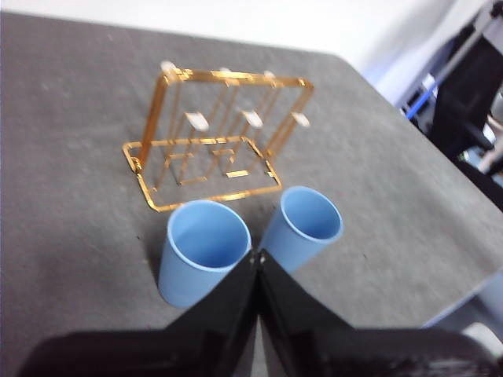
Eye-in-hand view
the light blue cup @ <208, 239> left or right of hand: left
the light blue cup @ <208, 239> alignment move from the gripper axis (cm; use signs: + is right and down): (-5.5, 12.1)
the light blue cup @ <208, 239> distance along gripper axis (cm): 24.1
